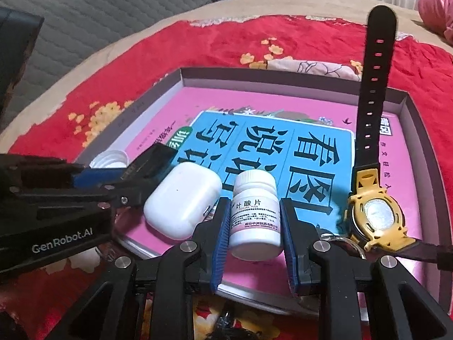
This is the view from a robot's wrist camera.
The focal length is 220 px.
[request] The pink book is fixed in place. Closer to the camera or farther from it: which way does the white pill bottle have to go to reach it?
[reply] farther
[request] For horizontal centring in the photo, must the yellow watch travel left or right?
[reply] left
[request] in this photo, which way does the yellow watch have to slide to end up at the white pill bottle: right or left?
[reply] left
